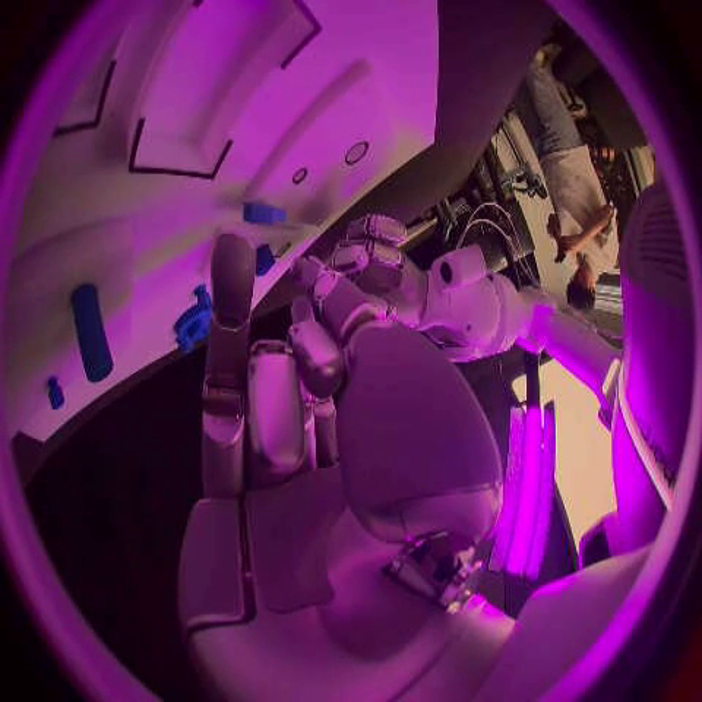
Which one is farther, camera-wise: the point at 192,319 or the point at 293,182? Reply in plain English.
The point at 192,319.
More than 10 cm between the camera and the point at 278,250? Write 1 for yes and 0 for no.
1
what depth is the point at 228,164 at
Use centimeters. Reply in plain English.
Roughly 8.1 cm from the viewpoint.
Under 50 cm from the camera, the point at 419,173? Write 1 for yes and 0 for no.
1
How far does the point at 383,133 lie from the point of view of this shot? Use centimeters. Reply in plain English.
Depth: 13.0 cm.
